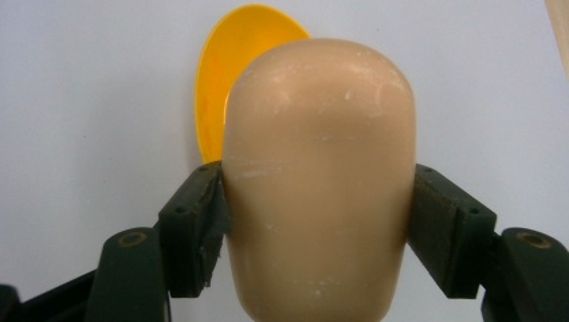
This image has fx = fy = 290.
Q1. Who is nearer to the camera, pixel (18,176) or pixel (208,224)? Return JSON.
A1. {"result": "pixel (208,224)"}

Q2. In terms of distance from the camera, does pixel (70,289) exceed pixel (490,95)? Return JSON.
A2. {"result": false}

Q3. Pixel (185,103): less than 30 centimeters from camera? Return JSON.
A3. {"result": true}

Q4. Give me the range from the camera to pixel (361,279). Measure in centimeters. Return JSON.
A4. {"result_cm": 8.3}

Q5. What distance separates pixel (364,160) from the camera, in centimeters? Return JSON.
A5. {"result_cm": 7.6}

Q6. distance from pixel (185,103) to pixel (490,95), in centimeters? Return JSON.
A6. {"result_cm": 22.7}

